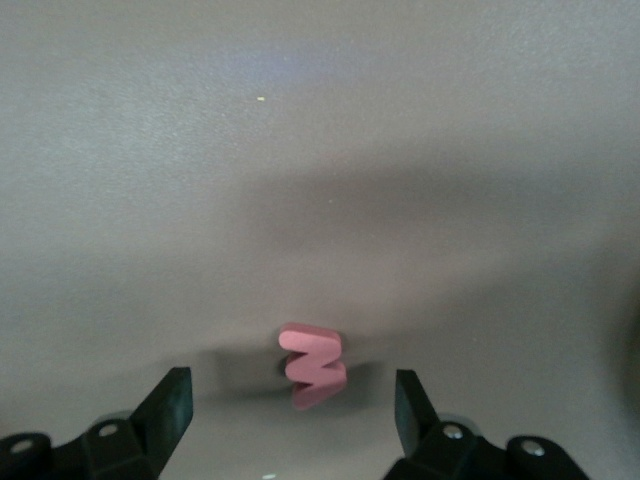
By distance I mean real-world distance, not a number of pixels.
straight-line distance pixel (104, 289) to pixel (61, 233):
1.1 inches
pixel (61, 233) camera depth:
6.0 inches
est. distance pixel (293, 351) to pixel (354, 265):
1.8 inches
